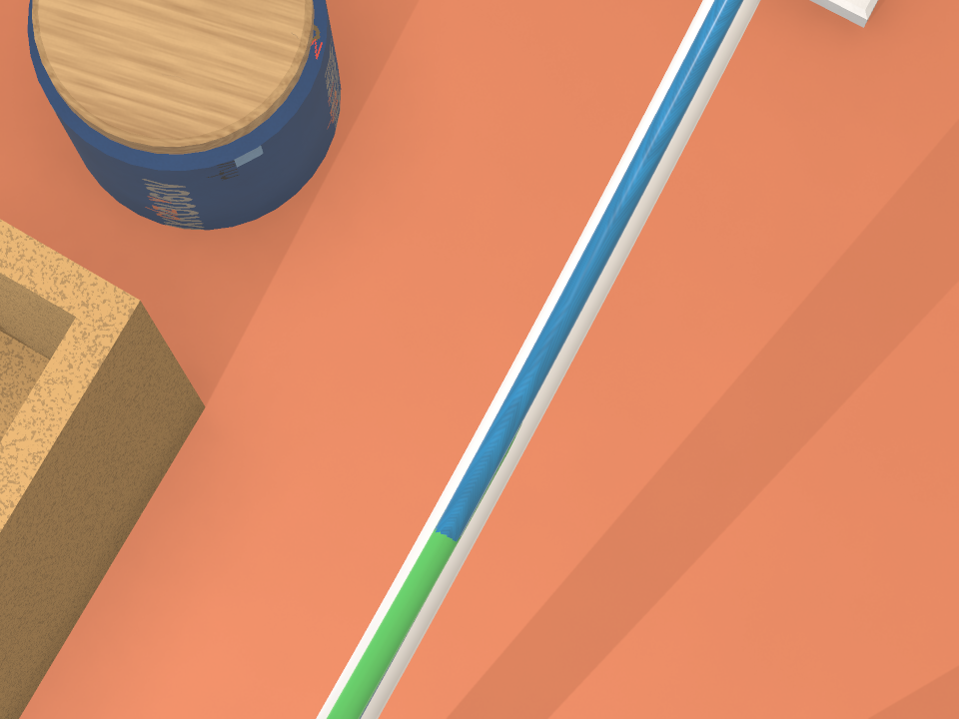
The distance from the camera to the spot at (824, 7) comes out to one hundred eighteen centimetres.
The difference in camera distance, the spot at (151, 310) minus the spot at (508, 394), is twenty-six centimetres.
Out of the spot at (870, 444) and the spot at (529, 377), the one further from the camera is the spot at (870, 444).
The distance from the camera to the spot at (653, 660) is one hundred fifteen centimetres.
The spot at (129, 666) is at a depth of one hundred fifteen centimetres.
